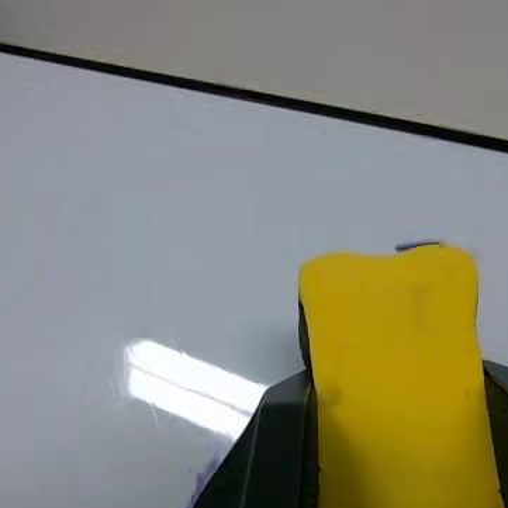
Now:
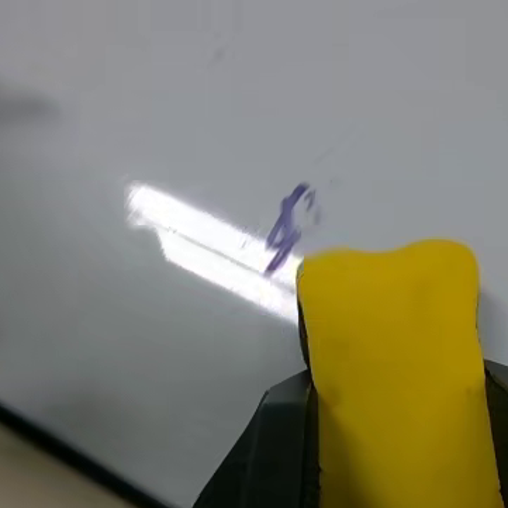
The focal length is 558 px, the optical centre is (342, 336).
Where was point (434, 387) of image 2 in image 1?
moved
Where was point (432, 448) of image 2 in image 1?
moved
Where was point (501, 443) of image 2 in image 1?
on the gripper
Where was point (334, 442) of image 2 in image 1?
moved
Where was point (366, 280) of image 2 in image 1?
moved
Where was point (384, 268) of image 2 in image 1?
moved
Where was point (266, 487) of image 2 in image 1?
on the gripper
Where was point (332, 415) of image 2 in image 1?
moved
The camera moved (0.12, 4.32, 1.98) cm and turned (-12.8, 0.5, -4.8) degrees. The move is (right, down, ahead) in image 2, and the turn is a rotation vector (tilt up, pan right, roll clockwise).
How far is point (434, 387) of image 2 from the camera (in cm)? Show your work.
Match in image 1: it moved, so can't triangulate
Depth: about 9.4 cm
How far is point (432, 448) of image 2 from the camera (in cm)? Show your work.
Match in image 1: it moved, so can't triangulate
Depth: about 9.0 cm
